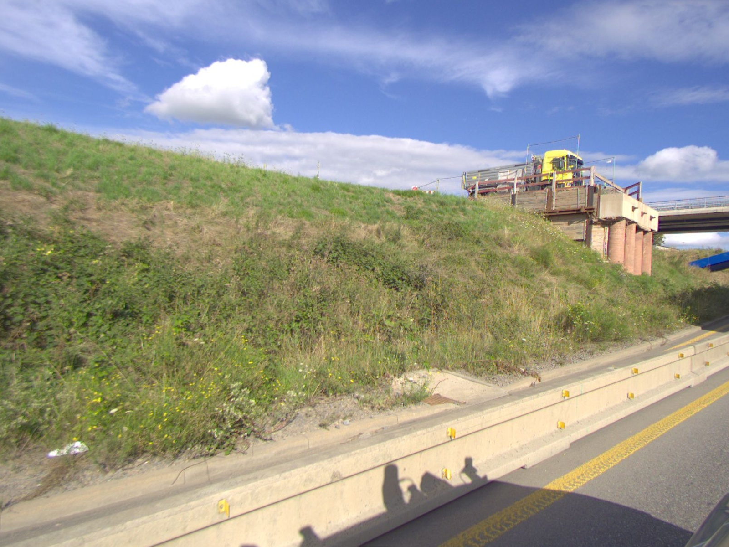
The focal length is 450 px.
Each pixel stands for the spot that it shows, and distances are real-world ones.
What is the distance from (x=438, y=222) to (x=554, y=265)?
198 inches

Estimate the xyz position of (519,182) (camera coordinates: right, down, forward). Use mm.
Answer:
(10179, -5750, 29228)

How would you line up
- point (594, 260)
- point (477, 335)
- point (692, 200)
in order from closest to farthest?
point (477, 335), point (594, 260), point (692, 200)

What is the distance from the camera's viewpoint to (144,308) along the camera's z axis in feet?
20.5

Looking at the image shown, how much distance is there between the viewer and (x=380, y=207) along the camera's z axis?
64.9 ft

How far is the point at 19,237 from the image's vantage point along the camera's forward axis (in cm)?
796

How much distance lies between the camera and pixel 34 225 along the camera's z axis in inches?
334

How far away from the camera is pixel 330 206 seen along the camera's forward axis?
59.9 ft

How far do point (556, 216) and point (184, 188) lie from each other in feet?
68.8

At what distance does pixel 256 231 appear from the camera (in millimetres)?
13486

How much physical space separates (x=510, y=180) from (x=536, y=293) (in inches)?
653

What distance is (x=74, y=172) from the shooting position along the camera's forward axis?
12948 mm

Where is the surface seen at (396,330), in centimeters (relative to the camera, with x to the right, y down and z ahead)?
(48, 82, 674)

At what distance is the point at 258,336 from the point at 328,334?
966 millimetres

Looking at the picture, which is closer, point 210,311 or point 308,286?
point 210,311

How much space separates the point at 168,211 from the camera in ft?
42.3

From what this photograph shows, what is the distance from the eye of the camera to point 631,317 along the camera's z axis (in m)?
10.7

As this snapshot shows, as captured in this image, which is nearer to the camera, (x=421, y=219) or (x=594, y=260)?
(x=421, y=219)

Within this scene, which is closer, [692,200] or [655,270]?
[655,270]

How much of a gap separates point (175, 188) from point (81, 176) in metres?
2.47

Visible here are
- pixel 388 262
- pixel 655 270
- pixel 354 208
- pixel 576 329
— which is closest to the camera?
pixel 576 329

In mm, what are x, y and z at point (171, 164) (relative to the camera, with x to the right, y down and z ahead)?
(-6712, -3667, 16001)

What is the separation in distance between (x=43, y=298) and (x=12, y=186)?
7013 millimetres
